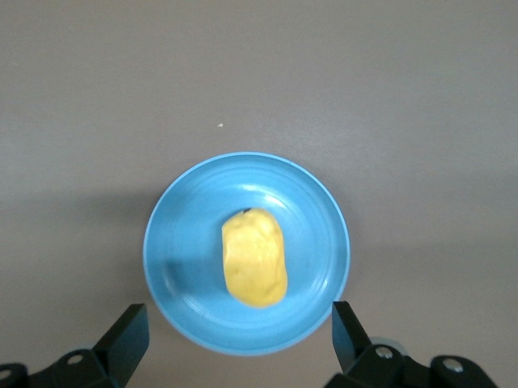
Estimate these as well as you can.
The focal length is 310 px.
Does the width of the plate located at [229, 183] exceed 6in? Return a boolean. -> true
